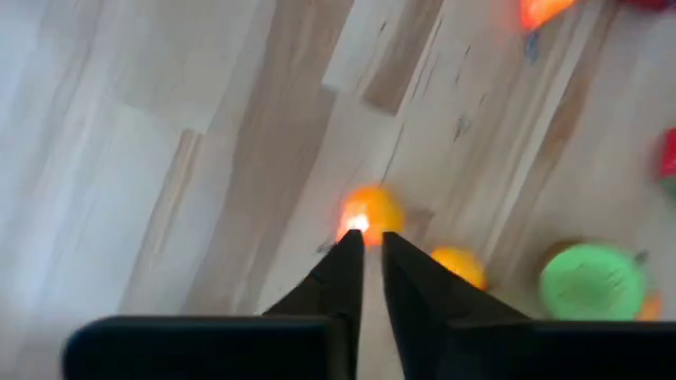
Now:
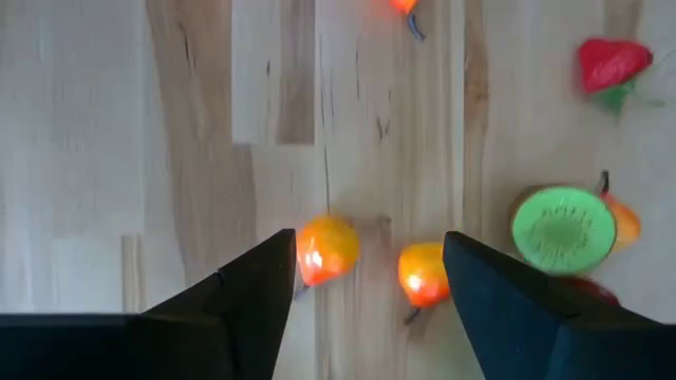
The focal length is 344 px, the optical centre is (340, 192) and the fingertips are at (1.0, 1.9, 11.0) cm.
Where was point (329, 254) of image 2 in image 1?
[375, 223]
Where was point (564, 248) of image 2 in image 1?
[585, 305]
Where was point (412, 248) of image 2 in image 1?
[446, 250]
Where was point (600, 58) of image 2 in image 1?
out of view
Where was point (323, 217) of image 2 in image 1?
[377, 188]
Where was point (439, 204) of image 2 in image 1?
[483, 219]
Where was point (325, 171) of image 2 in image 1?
[395, 145]
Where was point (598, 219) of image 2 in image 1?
[629, 291]
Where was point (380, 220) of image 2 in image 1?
[424, 212]
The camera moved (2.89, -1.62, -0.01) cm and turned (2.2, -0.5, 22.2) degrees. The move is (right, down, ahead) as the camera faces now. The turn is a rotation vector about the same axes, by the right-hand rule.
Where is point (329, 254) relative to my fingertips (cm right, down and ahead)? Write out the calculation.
In image 1: (375, 223)
Lens distortion: small
Corrected for the turn = (375, 223) rotated by (-2.2, 0.5, -22.2) degrees = (390, 220)
Parallax in x = 390 - 329 = 61 px
Pixels from centre = 390 - 340 = 50 px
Depth = (focal length × move right - pixels from centre × move ahead) / parallax = (344 × 2.89 - 50 × (-0.01)) / 61 = (994.16 - (-0.5)) / 61 = 994.66 / 61 = 16.3 cm
Right of the camera = (x - centre x) × depth / focal length = (329 - 340) × 16.3 / 344 = -0.5 cm
Down from the camera = (y - centre y) × depth / focal length = (254 - 192) × 16.3 / 344 = 2.9 cm
From the fingertips = (right, down, depth) - fingertips = (-0.5, 2.9, 16.3) - (1.0, 1.9, 11.0) = (-1.5, 1.0, 5.3) cm
Would the fingertips close on that exact spot? no
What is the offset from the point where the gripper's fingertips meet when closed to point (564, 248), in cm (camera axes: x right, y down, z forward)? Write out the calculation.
In image 1: (585, 305)
Lens distortion: small
Corrected for the turn = (585, 305) rotated by (-2.2, 0.5, -22.2) degrees = (619, 217)
Parallax in x = 619 - 564 = 55 px
Pixels from centre = 619 - 340 = 279 px
Depth = (focal length × move right - pixels from centre × move ahead) / parallax = (344 × 2.89 - 279 × (-0.01)) / 55 = (994.16 - (-2.79)) / 55 = 996.95 / 55 = 18.1 cm
Right of the camera ≈ 12.0 cm
Down from the camera ≈ 3.0 cm
From the fingertips = (right, down, depth) - fingertips = (12.0, 3.0, 18.1) - (1.0, 1.9, 11.0) = (11.0, 1.1, 7.1) cm
Would the fingertips close on that exact spot? no
